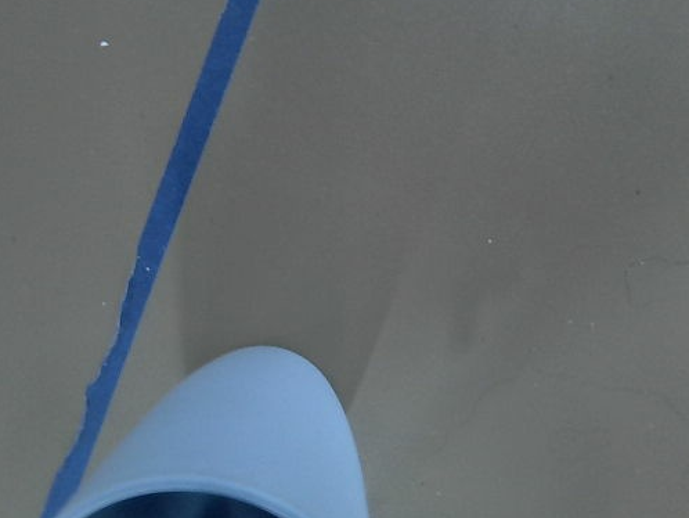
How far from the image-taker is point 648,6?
0.204m

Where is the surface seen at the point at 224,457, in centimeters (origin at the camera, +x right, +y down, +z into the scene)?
(-2.6, 4.4, 14.2)

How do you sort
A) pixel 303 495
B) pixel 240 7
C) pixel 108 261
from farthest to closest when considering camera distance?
pixel 108 261
pixel 240 7
pixel 303 495

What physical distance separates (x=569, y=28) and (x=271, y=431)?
155 millimetres

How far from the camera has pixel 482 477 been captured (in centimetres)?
24.1

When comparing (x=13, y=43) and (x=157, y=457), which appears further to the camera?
(x=13, y=43)

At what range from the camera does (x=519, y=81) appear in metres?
0.209

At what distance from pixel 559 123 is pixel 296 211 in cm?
9.3

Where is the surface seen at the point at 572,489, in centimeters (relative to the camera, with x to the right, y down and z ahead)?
(8.4, 8.5, 24.2)

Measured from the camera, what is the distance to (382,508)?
0.245m

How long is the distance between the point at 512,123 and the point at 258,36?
0.089m

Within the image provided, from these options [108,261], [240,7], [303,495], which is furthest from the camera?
[108,261]

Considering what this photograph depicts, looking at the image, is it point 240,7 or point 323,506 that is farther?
point 240,7

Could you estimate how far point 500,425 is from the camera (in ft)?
0.776

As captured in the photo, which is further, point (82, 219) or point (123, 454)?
point (82, 219)

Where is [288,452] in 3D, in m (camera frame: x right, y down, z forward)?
(-0.013, 0.046, 0.152)

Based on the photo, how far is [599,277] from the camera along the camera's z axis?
224mm

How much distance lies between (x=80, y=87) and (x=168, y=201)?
0.157 feet

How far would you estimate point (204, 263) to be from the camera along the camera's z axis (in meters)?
0.225

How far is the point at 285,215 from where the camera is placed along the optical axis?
0.221 metres

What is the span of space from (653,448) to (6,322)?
24.0 cm

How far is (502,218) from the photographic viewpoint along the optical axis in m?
0.220

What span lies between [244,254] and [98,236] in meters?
0.052
